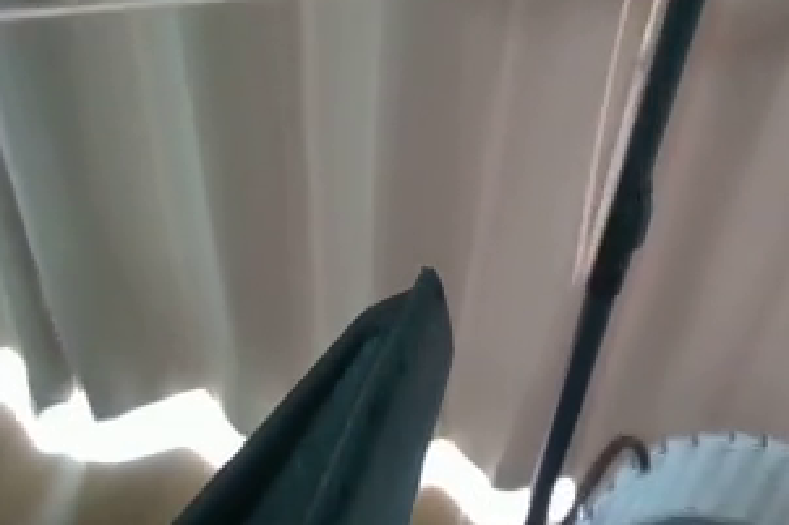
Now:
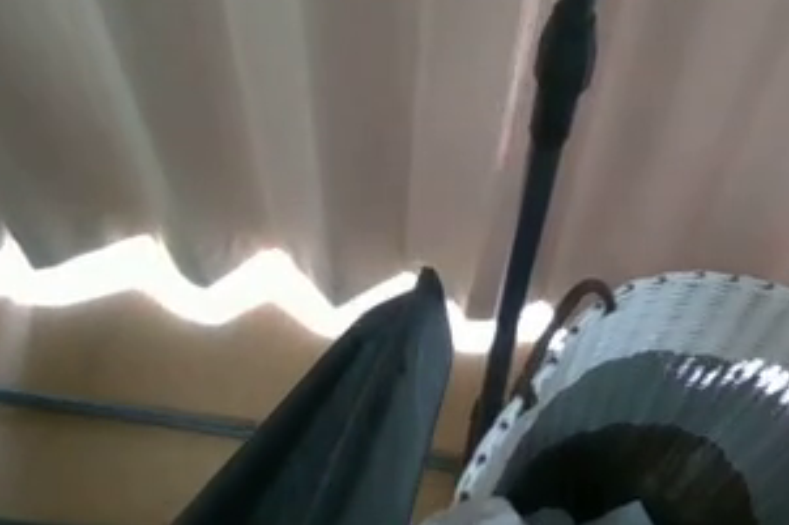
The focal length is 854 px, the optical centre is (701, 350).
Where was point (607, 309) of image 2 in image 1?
[642, 469]
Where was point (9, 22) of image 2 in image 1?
[121, 199]
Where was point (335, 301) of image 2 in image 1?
hidden
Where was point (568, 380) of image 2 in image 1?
out of view
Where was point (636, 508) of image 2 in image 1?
out of view
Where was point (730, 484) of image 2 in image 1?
out of view
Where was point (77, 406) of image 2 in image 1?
out of view
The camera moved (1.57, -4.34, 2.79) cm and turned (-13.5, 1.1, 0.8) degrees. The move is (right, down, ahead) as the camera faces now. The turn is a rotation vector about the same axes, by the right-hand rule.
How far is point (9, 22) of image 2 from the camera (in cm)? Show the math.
In image 1: (121, 199)
Lens distortion: too large to triangulate
Estimated depth ≈ 75.4 cm
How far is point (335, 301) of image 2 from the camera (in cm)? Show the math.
In image 1: hidden, so can't triangulate
Estimated depth ≈ 112.1 cm
